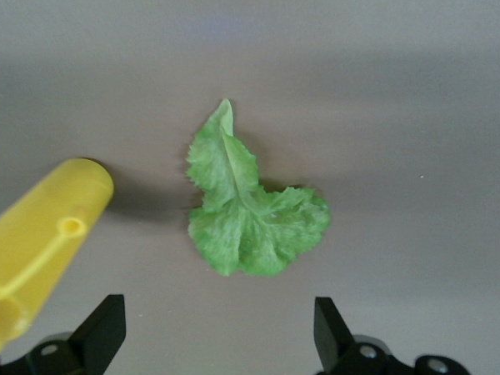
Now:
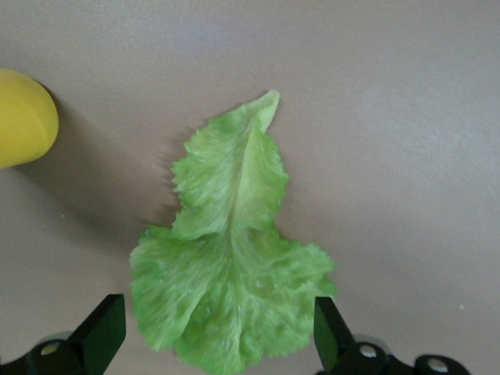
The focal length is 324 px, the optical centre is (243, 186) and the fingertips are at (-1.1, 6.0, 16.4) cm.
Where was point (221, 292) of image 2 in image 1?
[251, 229]
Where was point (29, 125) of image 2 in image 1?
[98, 190]
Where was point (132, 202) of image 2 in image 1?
[173, 200]
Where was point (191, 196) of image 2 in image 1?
[205, 185]
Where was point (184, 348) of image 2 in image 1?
[245, 267]
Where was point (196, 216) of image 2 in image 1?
[214, 194]
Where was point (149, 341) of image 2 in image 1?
[221, 272]
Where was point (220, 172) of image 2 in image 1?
[216, 163]
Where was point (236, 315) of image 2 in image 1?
[266, 239]
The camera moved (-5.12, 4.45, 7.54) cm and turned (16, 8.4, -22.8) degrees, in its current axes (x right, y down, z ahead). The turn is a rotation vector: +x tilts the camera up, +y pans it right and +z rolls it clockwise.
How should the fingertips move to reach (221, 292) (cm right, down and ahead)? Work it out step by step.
Same point in image 1: (251, 229)
Lens distortion: small
Without the rotation = (251, 229) rotated by (-16, -8.4, 22.8) degrees = (165, 316)
Disparity in x = 165 - 221 = -56 px
Pixels from centre = 165 - 243 = -78 px
Depth = (focal length * move right - pixels from centre * move ahead) / disparity = (324 * (-5.12) - (-78) * 7.54) / (-56) = (-1658.88 - (-588.12)) / (-56) = -1070.76 / (-56) = 19.1 cm
Right of the camera = (x - centre x) * depth / focal length = (221 - 243) * 19.1 / 324 = -1.3 cm
Down from the camera = (y - centre y) * depth / focal length = (292 - 186) * 19.1 / 324 = 6.2 cm
From the fingertips = (right, down, depth) - fingertips = (-1.3, 6.2, 19.1) - (-1.1, 6.0, 16.4) = (-0.2, 0.2, 2.7) cm
Between the fingers? no
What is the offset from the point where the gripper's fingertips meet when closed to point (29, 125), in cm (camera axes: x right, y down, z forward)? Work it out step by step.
Same point in image 1: (98, 190)
Lens distortion: small
Without the rotation = (98, 190) rotated by (-16, -8.4, 22.8) degrees = (27, 211)
Disparity in y = 211 - 125 = 86 px
Pixels from centre = 211 - 186 = 25 px
Depth = (focal length * move down - pixels from centre * move ahead) / disparity = (324 * 4.45 - 25 * 7.54) / 86 = (1441.8 - 188.5) / 86 = 1253.3 / 86 = 14.6 cm
Right of the camera = (x - centre x) * depth / focal length = (29 - 243) * 14.6 / 324 = -9.6 cm
Down from the camera = (y - centre y) * depth / focal length = (125 - 186) * 14.6 / 324 = -2.7 cm
From the fingertips = (right, down, depth) - fingertips = (-9.6, -2.7, 14.6) - (-1.1, 6.0, 16.4) = (-8.5, -8.7, -1.8) cm
Between the fingers? no
